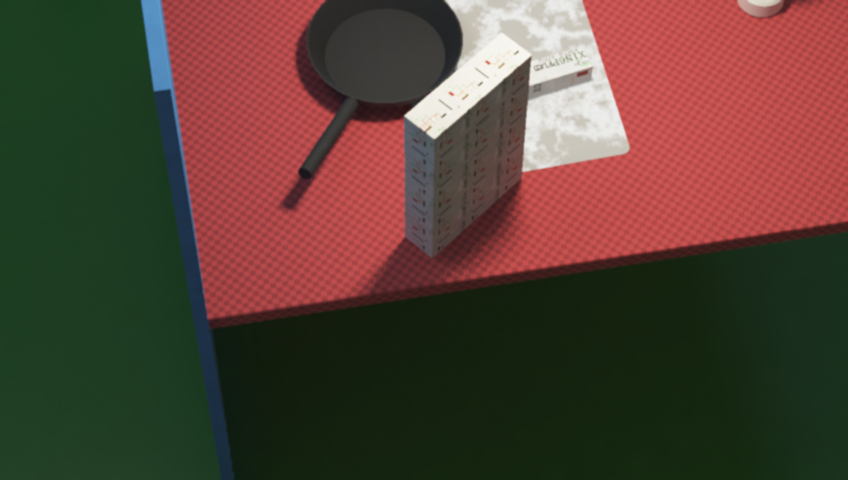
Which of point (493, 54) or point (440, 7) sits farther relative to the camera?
point (440, 7)

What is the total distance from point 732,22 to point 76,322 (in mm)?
1271

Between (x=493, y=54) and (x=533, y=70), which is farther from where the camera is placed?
(x=533, y=70)

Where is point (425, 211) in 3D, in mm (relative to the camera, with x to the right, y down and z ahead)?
(2, -40, 2967)

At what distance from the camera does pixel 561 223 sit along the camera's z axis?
309.0 centimetres

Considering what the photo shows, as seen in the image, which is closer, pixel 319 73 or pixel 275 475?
pixel 319 73

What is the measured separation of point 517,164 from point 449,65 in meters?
0.225

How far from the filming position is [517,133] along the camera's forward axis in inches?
118.55

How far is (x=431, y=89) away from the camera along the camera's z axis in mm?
3163

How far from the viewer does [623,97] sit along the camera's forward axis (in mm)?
3213

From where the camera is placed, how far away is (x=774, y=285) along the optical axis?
3.762m

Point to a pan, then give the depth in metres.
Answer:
(379, 56), 3.247 metres

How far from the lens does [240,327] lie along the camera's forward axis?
12.170 feet

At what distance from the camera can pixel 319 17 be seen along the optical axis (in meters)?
3.245

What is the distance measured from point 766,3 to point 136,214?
124.1 centimetres

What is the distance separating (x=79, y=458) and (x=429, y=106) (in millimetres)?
1097

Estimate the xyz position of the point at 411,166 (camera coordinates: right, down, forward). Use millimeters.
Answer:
(-17, -102, 2905)

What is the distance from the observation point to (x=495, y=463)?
3.570m
